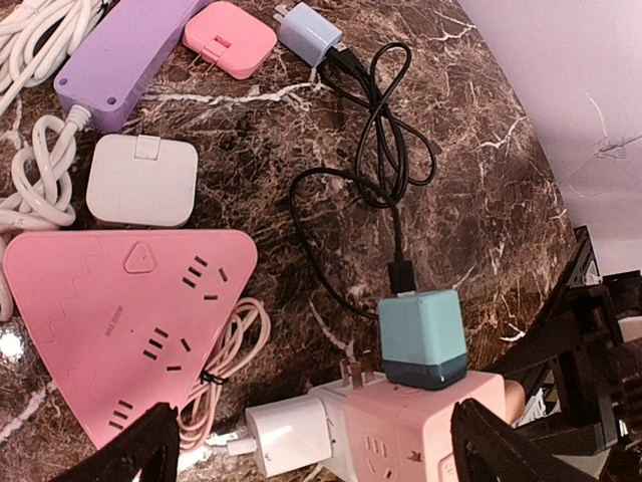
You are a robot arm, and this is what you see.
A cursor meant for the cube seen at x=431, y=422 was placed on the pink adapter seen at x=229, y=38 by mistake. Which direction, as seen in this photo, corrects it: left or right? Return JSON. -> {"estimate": "right"}
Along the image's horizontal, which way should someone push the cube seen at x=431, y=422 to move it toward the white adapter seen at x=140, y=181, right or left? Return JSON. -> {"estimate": "left"}
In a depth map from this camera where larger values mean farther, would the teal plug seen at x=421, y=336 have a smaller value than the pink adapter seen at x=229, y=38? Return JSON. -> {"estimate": "yes"}
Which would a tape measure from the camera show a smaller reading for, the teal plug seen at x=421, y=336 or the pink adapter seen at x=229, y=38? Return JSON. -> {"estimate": "the teal plug"}
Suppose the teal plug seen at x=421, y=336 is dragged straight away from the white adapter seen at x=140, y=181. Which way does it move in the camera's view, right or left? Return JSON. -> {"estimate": "right"}
